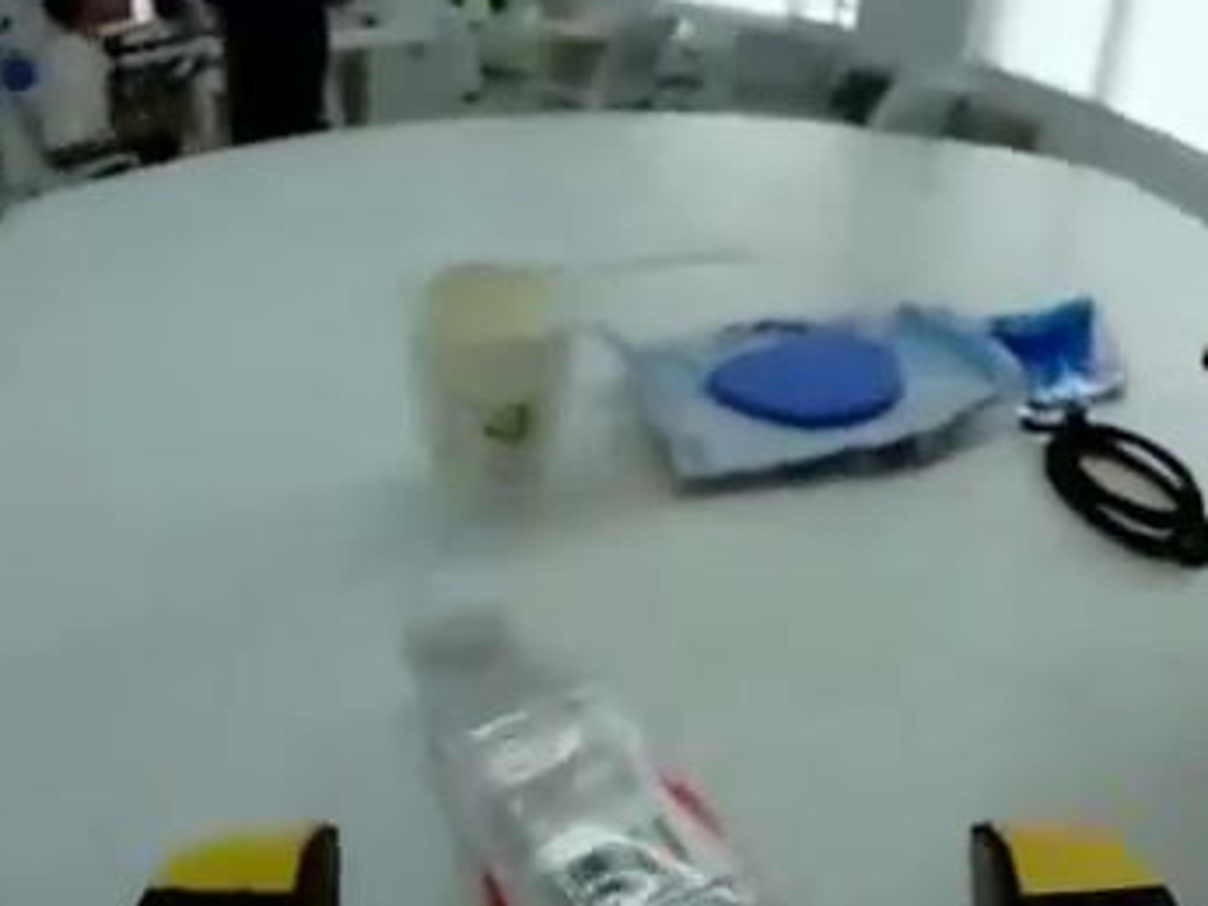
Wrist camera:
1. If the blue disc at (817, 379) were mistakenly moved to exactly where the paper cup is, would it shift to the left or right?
left
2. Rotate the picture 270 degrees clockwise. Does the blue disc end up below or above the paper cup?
above
